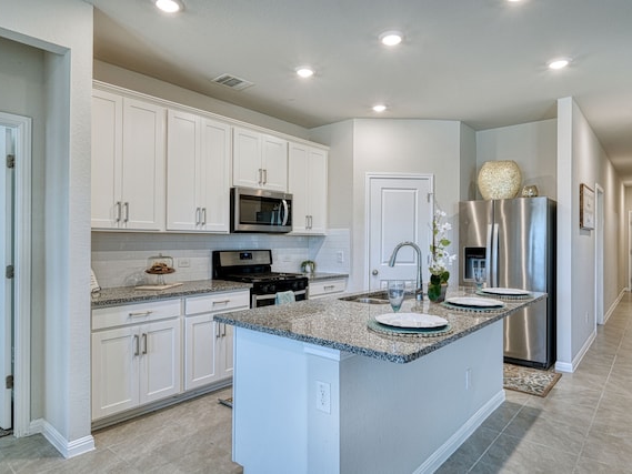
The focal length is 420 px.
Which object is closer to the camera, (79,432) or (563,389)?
(79,432)

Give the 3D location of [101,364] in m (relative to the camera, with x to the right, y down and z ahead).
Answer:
(-1.37, 0.82, 2.69)

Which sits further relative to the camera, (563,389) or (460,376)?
(563,389)

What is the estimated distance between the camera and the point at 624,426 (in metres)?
2.81

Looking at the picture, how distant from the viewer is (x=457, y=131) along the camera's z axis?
4.77 metres

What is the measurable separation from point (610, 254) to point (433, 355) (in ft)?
21.2

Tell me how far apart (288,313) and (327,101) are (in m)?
2.72

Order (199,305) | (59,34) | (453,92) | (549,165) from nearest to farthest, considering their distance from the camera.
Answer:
1. (59,34)
2. (199,305)
3. (453,92)
4. (549,165)

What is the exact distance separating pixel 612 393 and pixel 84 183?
4256 mm

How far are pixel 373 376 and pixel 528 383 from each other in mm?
2521

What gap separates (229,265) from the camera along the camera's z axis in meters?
4.07

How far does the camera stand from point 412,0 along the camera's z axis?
7.77 ft

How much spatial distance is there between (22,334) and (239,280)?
164 cm

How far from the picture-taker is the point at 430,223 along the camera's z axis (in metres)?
4.72

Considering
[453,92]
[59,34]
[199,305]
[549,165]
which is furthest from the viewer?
[549,165]

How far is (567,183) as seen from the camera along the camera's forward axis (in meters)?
3.98

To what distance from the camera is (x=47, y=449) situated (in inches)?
99.1

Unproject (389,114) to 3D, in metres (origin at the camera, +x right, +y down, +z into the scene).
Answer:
(0.81, -1.35, 4.59)

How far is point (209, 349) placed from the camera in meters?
3.32

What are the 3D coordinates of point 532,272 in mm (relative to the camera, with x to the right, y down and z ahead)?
(2132, 350, 4058)

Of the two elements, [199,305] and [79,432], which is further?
[199,305]

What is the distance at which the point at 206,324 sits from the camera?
3277 mm

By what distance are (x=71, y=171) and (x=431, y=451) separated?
8.47ft
